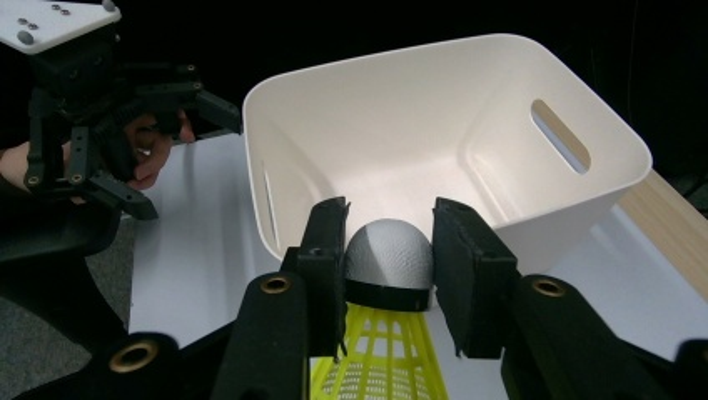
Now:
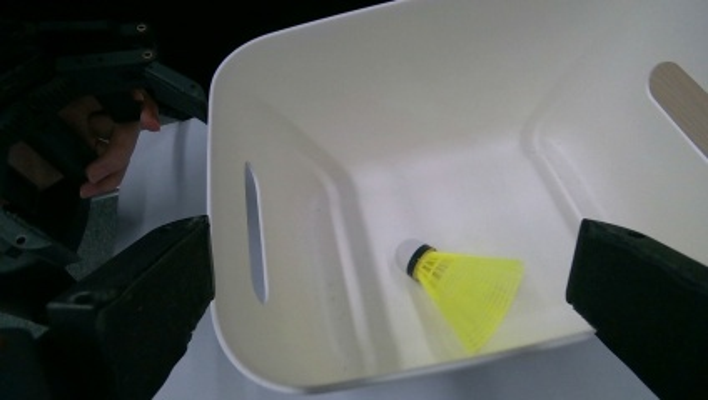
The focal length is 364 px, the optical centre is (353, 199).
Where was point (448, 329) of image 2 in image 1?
hidden
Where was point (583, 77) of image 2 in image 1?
[494, 110]
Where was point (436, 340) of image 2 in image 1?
hidden
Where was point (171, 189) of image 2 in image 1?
[183, 195]
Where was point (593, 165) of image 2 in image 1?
[506, 172]
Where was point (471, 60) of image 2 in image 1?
[417, 97]
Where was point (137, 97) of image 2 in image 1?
[181, 115]
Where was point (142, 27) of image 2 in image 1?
[191, 67]
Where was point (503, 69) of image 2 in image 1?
[439, 103]
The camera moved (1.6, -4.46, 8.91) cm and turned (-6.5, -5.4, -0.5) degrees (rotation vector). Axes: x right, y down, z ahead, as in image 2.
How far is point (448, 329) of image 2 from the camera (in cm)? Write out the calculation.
Same point in image 1: hidden, so can't triangulate
Estimated depth: about 25.3 cm
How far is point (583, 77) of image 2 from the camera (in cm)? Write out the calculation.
Same point in image 1: (494, 110)
Lens distortion: small
With the camera's turn undone = (494, 110) rotated by (6.5, 5.4, 0.5) degrees = (542, 61)
Disparity in x = 542 - 583 = -41 px
Pixels from centre = 542 - 353 = 189 px
Depth = (focal length * move right - pixels from centre * move ahead) / disparity = (364 * 1.6 - 189 * 8.91) / (-41) = (582.4 - 1683.99) / (-41) = -1101.59 / (-41) = 26.9 cm
